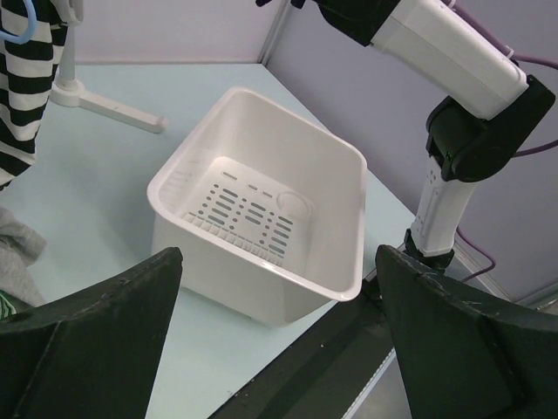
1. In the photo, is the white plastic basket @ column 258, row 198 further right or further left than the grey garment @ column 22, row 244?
right
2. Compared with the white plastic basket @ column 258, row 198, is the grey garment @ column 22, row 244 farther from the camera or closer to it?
closer
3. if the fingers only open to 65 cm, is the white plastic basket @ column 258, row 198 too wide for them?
no
